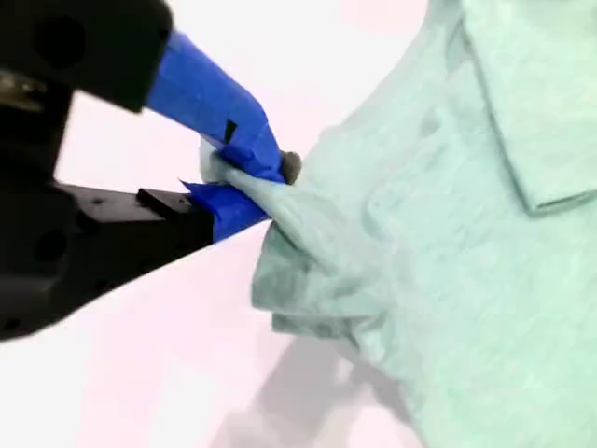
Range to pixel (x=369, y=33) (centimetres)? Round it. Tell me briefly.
The distance between the lens and pixel (x=369, y=33) is 21 cm.
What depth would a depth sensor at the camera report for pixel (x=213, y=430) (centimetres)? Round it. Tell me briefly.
From the lens, pixel (x=213, y=430) is about 17 cm away.
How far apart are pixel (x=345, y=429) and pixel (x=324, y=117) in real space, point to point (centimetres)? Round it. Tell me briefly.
A straight line from pixel (x=345, y=429) to pixel (x=324, y=117) would be 15 cm long.
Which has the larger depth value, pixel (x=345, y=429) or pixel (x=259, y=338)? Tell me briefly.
Of pixel (x=345, y=429) and pixel (x=259, y=338), the more remote from the camera is pixel (x=259, y=338).
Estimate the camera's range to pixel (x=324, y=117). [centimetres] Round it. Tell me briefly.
Pixel (x=324, y=117) appears at a camera distance of 21 cm.
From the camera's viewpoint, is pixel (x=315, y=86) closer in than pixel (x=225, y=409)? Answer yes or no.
No.
